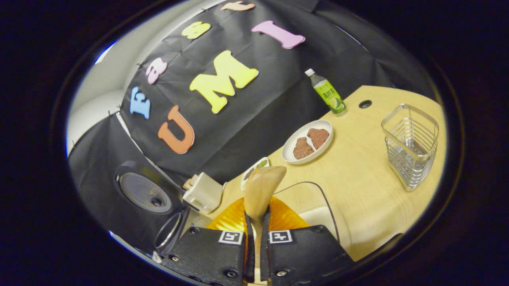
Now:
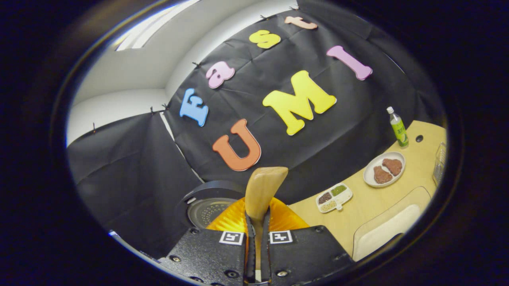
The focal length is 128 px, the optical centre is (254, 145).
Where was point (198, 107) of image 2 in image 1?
[142, 102]
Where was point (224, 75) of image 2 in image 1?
[159, 70]
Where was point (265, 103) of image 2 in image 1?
[191, 88]
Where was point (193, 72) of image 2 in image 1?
[137, 72]
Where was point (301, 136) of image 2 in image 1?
[227, 113]
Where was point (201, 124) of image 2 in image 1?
[147, 117]
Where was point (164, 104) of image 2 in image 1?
[119, 105]
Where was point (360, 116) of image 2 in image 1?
[288, 84]
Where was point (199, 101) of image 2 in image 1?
[143, 96]
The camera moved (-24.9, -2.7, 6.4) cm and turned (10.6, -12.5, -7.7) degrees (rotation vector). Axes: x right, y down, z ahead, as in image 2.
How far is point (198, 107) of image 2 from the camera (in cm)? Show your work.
In image 1: (142, 102)
Lens distortion: too large to triangulate
Estimated depth: about 86.9 cm
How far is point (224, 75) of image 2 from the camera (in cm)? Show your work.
In image 1: (159, 70)
Lens distortion: too large to triangulate
Estimated depth: about 76.0 cm
